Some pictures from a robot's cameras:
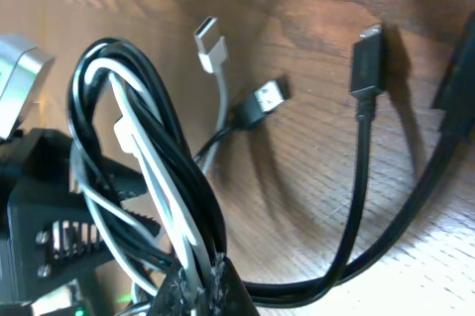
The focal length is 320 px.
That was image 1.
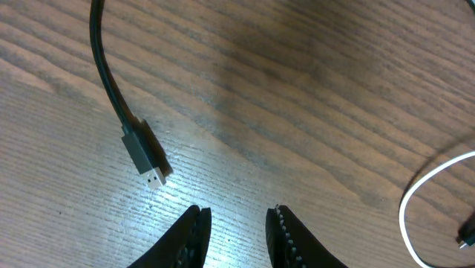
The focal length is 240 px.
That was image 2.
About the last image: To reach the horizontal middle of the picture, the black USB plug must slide right.
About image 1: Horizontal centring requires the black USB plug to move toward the left.
